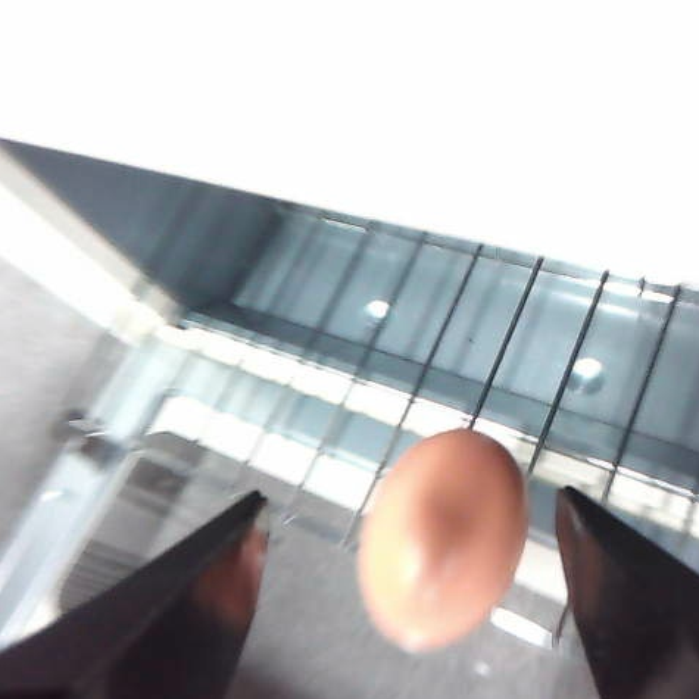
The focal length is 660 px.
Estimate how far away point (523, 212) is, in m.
0.086
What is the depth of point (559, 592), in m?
0.256
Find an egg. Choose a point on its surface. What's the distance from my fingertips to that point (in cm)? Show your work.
Where the fingertips would meet: at (415, 510), depth ≈ 12.3 cm
Egg: at (442, 536), depth ≈ 16.0 cm
Forward = object depth − fingertip depth = 16.0 − 12.3 = 3.7 cm
Right of the fingertips ≈ 0.7 cm
Down from the fingertips ≈ 1.5 cm
Straight-line distance = √(forward² + right² + down²) = √(3.7² + 0.7² + 1.5²) = 4.1 cm
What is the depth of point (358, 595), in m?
0.276
